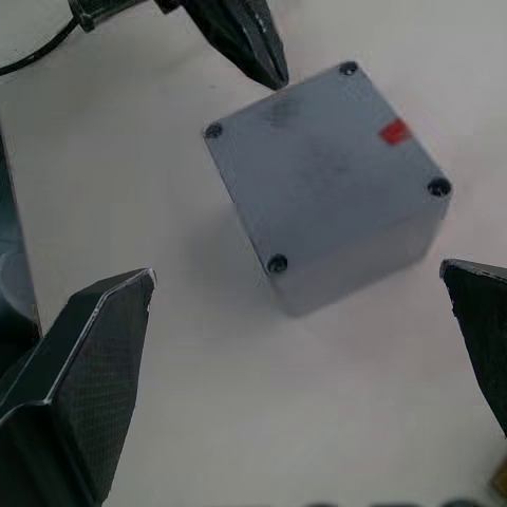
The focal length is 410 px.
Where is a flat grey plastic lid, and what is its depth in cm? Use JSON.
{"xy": [317, 163], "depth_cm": 15.4}
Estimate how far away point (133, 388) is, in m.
0.085
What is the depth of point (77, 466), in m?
0.061
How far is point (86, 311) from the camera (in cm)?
7.1
